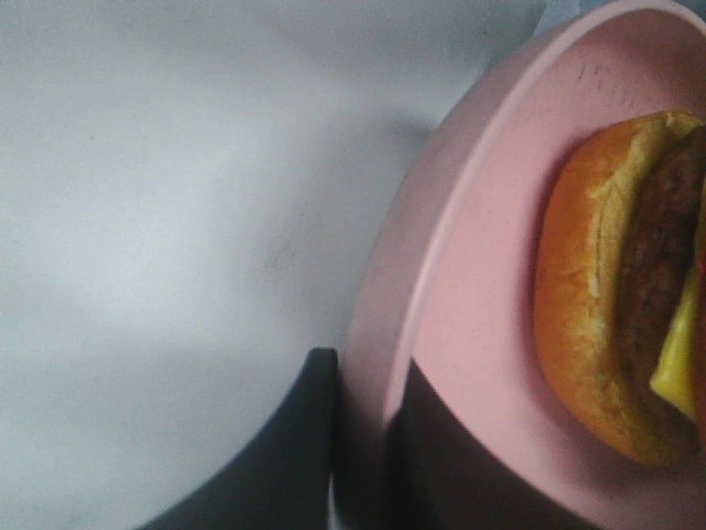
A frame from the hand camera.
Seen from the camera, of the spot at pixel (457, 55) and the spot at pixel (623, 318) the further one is the spot at pixel (457, 55).
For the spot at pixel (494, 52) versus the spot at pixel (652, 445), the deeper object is the spot at pixel (494, 52).
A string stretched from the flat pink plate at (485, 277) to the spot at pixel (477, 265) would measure 0.005 m.
